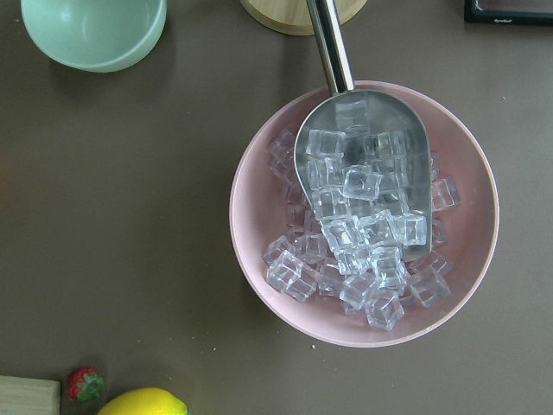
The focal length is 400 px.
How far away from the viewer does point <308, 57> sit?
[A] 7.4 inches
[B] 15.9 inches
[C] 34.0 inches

[B] 15.9 inches

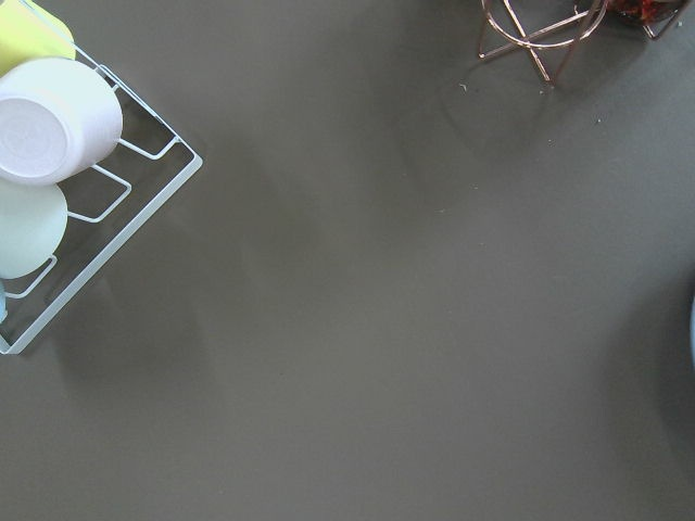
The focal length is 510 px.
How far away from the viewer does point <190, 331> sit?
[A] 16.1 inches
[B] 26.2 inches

[A] 16.1 inches

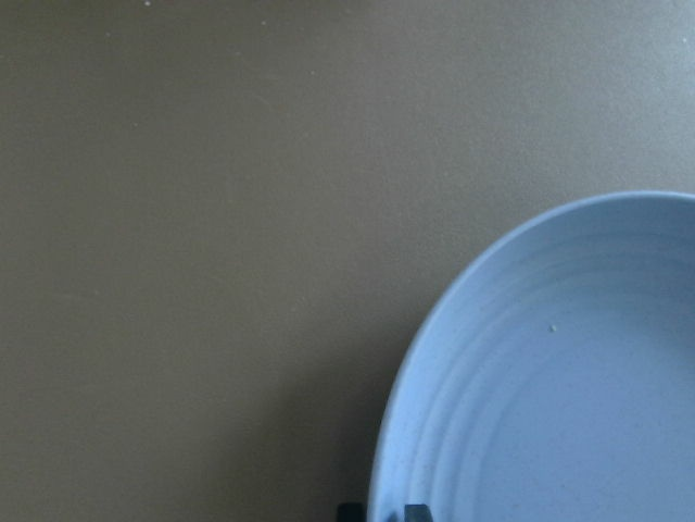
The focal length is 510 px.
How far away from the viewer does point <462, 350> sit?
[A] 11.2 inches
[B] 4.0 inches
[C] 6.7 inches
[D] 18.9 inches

[C] 6.7 inches

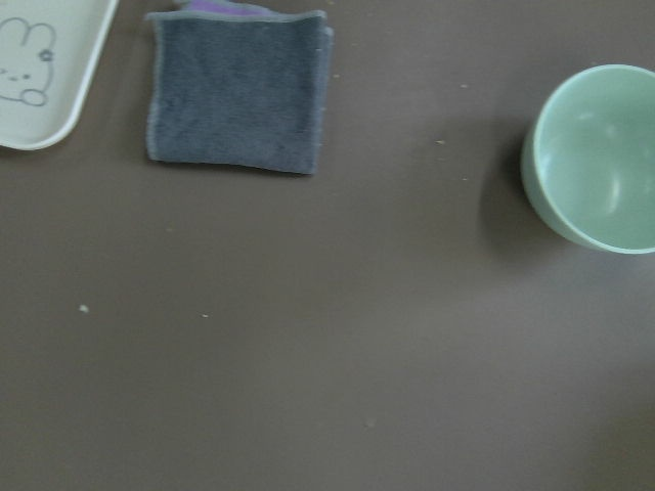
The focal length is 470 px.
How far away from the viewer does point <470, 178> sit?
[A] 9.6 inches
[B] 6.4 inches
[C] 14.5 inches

[C] 14.5 inches

